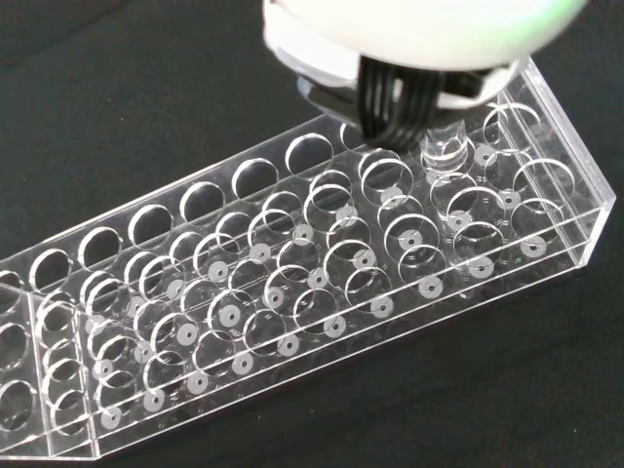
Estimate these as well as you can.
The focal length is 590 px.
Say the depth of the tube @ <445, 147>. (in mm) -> 294 millimeters
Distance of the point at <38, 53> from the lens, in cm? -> 40.4 centimeters
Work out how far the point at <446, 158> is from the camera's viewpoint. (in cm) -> 29.3 centimeters
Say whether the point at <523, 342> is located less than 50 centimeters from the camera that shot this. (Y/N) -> Y
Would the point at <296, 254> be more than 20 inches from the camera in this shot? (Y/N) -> N
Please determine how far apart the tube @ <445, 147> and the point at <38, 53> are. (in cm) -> 28.4 centimeters
